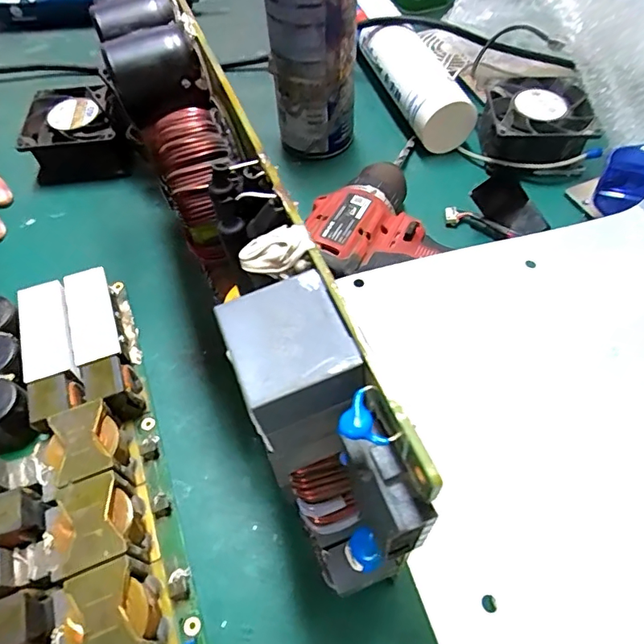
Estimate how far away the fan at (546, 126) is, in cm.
41.5
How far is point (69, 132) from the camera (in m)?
0.408
